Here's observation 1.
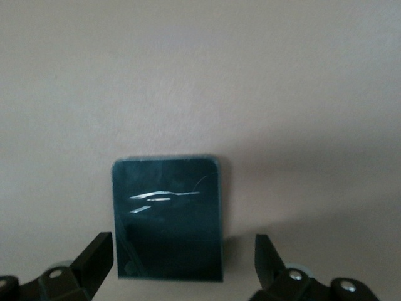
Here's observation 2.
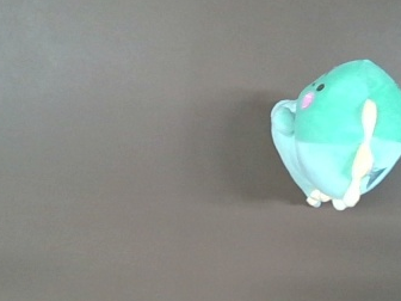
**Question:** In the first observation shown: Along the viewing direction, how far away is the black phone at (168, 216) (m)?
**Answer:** 0.165 m.

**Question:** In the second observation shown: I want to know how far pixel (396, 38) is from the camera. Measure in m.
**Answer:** 0.563 m.

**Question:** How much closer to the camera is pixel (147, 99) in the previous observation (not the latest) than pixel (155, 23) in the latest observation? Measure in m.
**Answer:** 0.400 m.

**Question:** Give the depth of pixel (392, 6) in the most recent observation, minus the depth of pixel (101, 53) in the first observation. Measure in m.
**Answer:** 0.381 m.

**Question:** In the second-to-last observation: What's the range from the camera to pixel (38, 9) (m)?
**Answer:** 0.186 m.

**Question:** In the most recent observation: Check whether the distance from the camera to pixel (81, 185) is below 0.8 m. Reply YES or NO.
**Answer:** YES.

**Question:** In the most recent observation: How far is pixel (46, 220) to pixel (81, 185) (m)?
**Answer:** 0.066 m.

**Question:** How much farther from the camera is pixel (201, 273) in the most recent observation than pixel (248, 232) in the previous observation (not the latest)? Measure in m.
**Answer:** 0.420 m.

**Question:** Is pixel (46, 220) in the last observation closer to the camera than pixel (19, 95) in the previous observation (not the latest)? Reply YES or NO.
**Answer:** NO.

